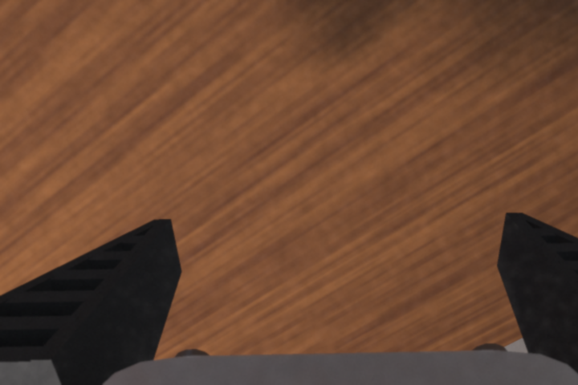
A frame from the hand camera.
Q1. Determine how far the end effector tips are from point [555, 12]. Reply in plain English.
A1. Measured at the fingertips, my distance to point [555, 12] is 5.1 in.

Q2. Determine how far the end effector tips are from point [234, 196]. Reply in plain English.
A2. Measured at the fingertips, my distance to point [234, 196] is 4.3 in.

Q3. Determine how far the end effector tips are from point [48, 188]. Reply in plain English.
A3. Measured at the fingertips, my distance to point [48, 188] is 6.1 in.

